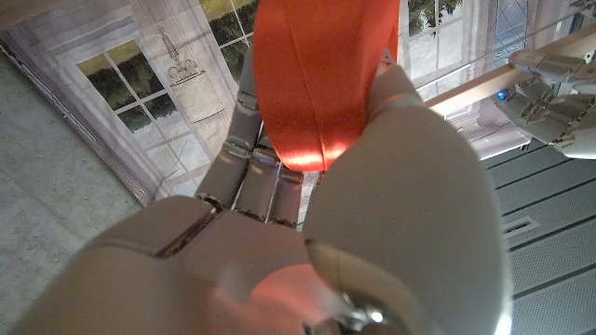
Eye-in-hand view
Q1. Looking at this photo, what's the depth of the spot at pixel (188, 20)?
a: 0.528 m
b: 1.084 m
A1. a

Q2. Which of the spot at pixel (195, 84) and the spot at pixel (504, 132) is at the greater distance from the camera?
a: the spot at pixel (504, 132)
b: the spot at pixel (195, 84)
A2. a

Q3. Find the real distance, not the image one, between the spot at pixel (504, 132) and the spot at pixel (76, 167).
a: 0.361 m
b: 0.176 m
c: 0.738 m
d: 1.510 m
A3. d

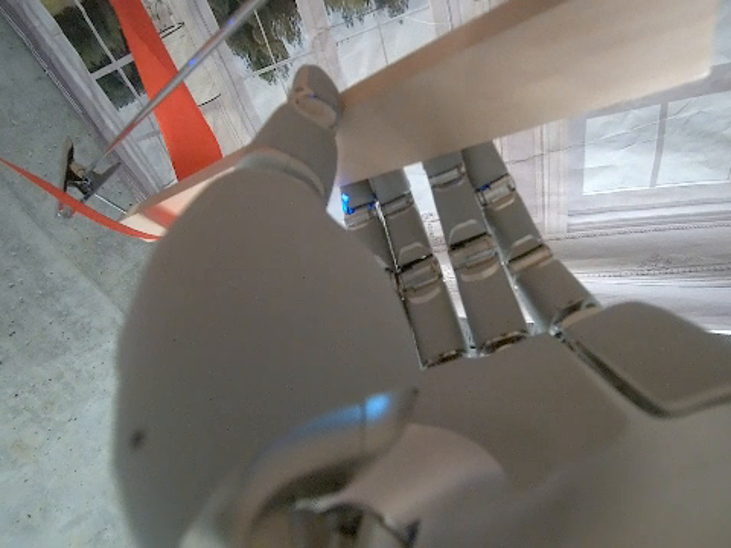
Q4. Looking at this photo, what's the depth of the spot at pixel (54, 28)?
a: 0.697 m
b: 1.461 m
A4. a

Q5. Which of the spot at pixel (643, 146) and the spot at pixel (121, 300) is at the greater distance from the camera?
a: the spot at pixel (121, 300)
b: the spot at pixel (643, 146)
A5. a

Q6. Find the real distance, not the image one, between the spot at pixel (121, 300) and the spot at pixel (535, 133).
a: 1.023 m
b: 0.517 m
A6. a

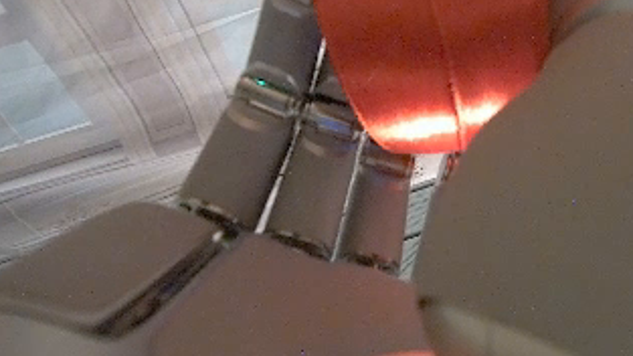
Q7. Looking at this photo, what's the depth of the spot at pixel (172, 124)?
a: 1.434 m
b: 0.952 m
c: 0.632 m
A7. c

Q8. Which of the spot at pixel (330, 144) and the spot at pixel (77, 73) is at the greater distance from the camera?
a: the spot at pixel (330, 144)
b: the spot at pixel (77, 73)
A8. b

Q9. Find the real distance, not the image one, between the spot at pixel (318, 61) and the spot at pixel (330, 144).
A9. 0.018 m

